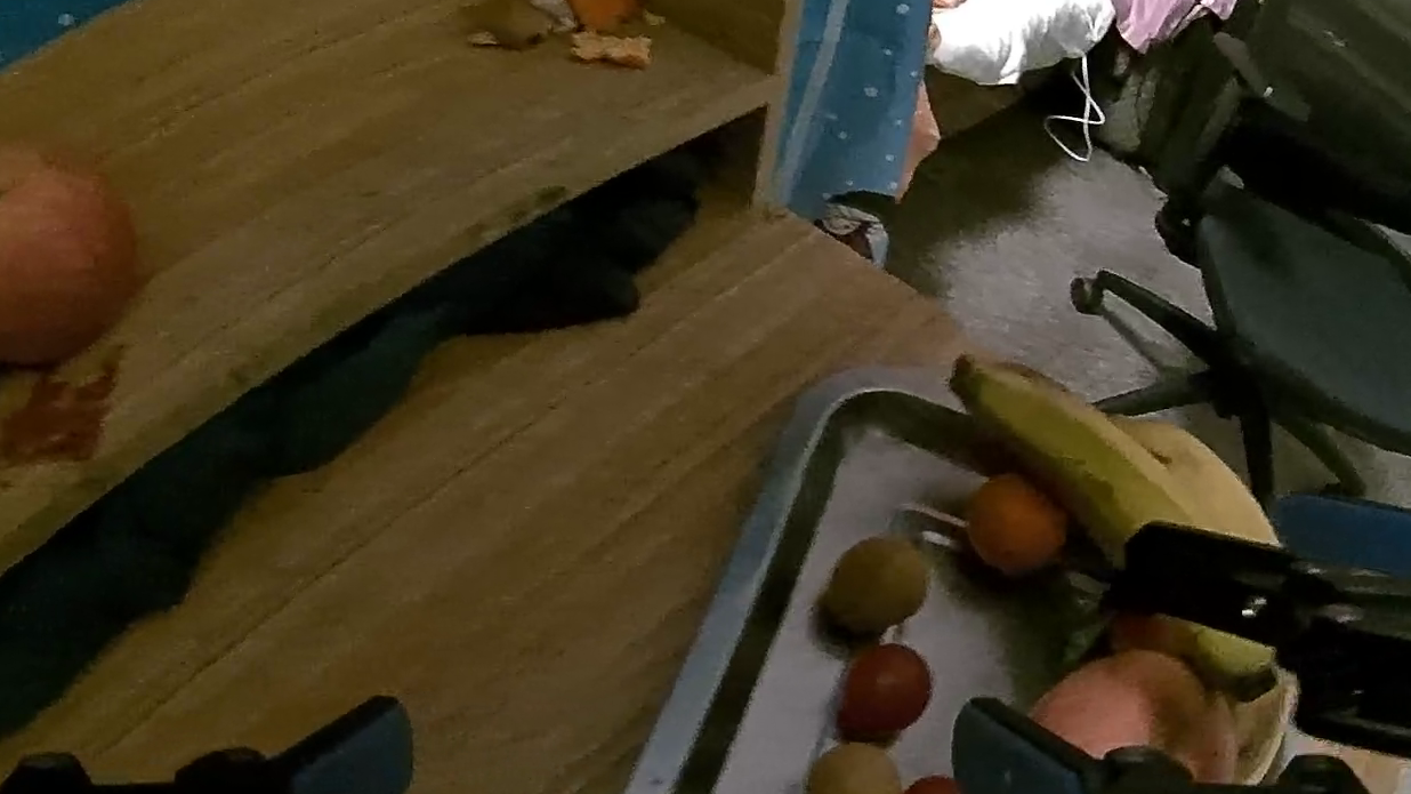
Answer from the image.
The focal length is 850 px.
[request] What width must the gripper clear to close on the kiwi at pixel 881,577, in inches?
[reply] Just about 1.3 inches.
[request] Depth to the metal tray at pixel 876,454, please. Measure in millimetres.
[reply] Its depth is about 285 millimetres.
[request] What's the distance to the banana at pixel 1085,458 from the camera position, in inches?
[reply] 9.1 inches.
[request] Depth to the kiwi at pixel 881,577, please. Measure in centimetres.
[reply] It's 23.6 centimetres away.
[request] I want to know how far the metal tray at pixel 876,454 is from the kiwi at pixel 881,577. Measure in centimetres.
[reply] 6.2 centimetres
